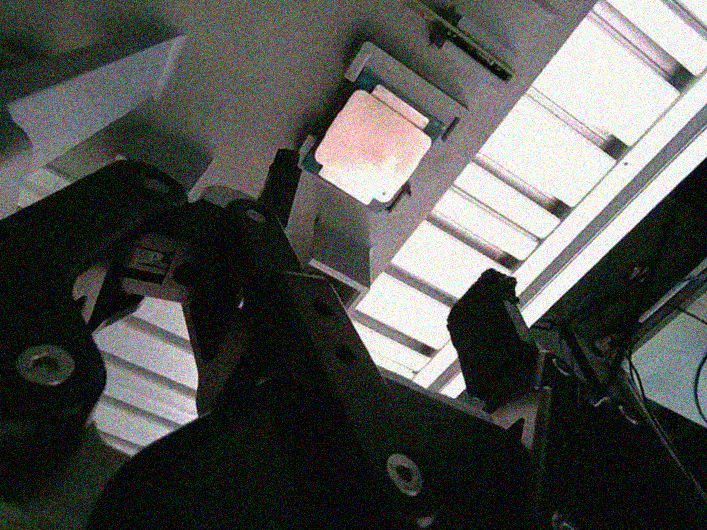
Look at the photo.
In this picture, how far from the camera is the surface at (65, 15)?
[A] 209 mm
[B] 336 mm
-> [A] 209 mm
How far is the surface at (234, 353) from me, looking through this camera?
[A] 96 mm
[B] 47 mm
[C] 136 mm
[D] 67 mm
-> [A] 96 mm
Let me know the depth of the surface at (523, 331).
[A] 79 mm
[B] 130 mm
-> [B] 130 mm
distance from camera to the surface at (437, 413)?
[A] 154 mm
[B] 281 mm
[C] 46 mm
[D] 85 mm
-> [D] 85 mm
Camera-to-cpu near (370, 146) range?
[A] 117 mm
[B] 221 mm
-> [B] 221 mm
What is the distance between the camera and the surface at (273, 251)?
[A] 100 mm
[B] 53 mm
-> [A] 100 mm
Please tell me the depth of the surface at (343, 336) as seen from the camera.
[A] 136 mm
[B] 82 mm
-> [B] 82 mm
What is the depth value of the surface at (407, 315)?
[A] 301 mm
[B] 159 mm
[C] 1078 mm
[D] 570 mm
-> [A] 301 mm
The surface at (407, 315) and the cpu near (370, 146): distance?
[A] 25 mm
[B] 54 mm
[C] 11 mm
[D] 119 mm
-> [D] 119 mm
